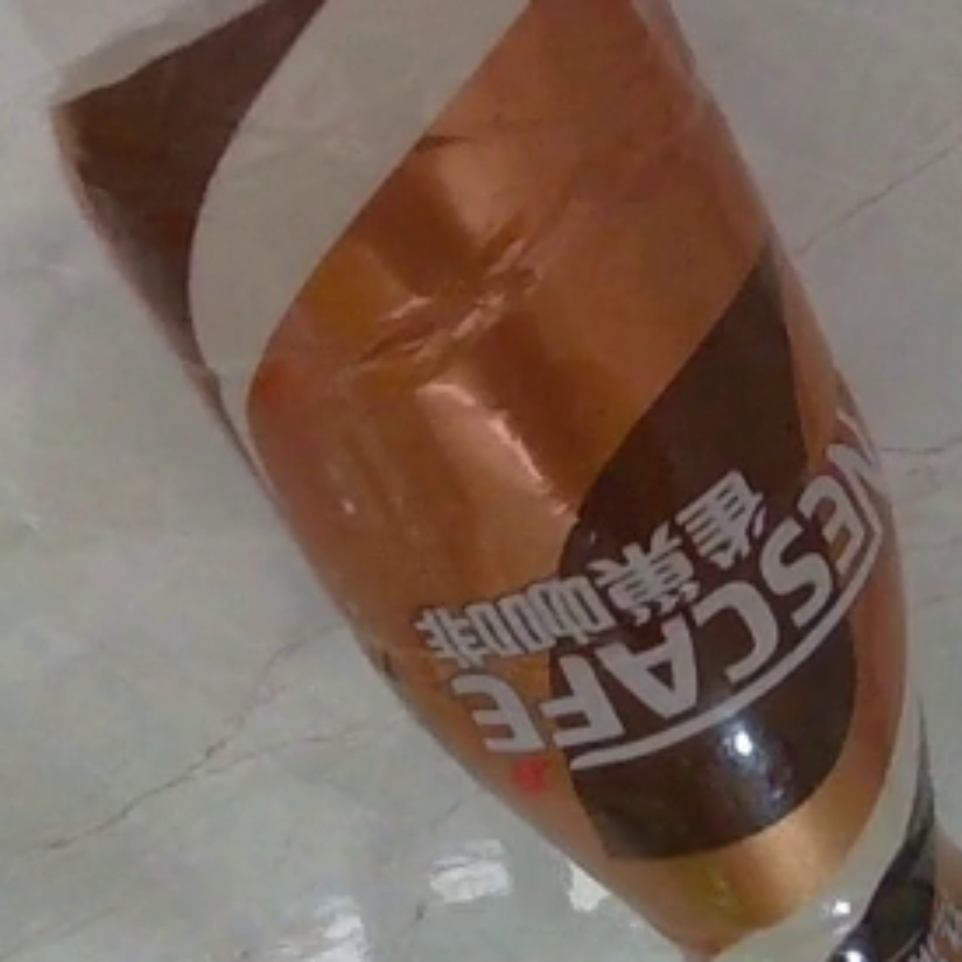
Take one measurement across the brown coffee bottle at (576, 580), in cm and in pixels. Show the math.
Physical size: about 5.2 cm
Edges: (392, 682), (861, 424)
Size in pixels = sqrt((861 - 392)^2 + (682 - 424)^2) = 535 px
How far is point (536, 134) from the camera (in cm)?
10.9
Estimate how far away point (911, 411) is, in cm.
18.0
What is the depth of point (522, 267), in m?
0.11
